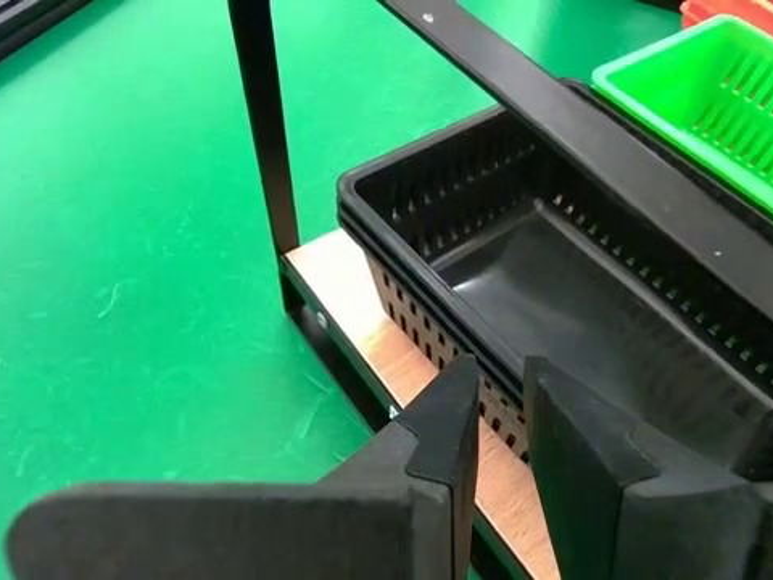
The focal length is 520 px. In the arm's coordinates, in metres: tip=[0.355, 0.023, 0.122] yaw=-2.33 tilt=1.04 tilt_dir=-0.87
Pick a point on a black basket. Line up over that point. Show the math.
Black basket: at (522, 271)
Where the gripper would land: (424, 537)
Gap right in the picture ≈ 0.027 m
Gap up in the picture ≈ 0.081 m
Picture right, in the arm's axes = (cos(yaw), sin(yaw)) = (cos(-2.33), sin(-2.33)) = (-0.688, -0.725)
Picture up, in the arm's axes = (-sin(yaw), cos(yaw)) = (0.725, -0.688)
Move = gap right × picture right + gap up × picture up = 0.027 × (-0.688, -0.725) + 0.081 × (0.725, -0.688) = (0.040, -0.075) m
Target = tip + move = (0.355, 0.023) + (0.040, -0.075) = (0.395, -0.052) m
Length of the move = √(0.040² + (-0.075)²) = 0.085 m
Lined up before moving (within 0.02 m)? 0.085 ≥ 0.02, so no
